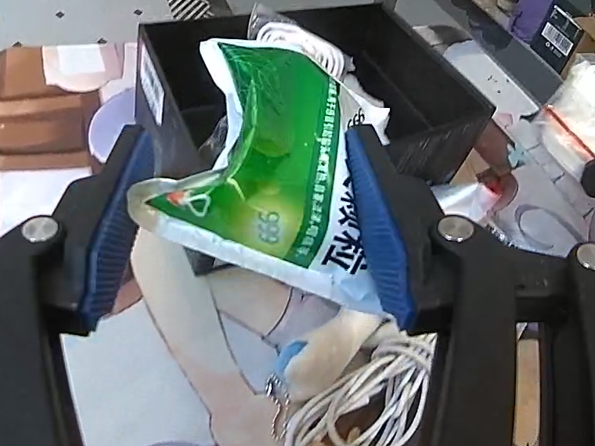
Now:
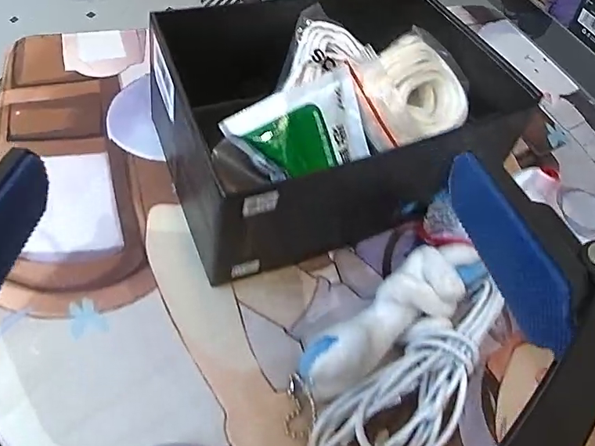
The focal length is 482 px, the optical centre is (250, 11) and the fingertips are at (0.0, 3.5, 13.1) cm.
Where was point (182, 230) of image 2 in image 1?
[165, 242]
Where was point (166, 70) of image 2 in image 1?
[155, 77]
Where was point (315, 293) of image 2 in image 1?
[289, 303]
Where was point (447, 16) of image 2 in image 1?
[413, 36]
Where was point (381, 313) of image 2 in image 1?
[348, 320]
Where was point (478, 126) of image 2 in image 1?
[434, 137]
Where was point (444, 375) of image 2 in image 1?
[407, 377]
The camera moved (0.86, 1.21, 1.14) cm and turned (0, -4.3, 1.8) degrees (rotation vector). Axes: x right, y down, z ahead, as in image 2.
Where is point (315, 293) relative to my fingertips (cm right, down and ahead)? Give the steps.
In image 1: (289, 303)
Lens distortion: too large to triangulate
Depth: about 19.3 cm
Right of the camera: about 3.0 cm
Down from the camera: about 13.0 cm
Offset = (right, down, depth) - fingertips = (3.0, 13.0, 19.3) - (0.0, 3.5, 13.1) = (3.0, 9.5, 6.2) cm
Between the fingers? no
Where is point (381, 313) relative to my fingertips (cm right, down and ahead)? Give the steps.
In image 1: (348, 320)
Lens distortion: too large to triangulate
Depth: about 15.9 cm
Right of the camera: about 5.2 cm
Down from the camera: about 12.0 cm
Offset = (right, down, depth) - fingertips = (5.2, 12.0, 15.9) - (0.0, 3.5, 13.1) = (5.2, 8.5, 2.8) cm
Between the fingers? no
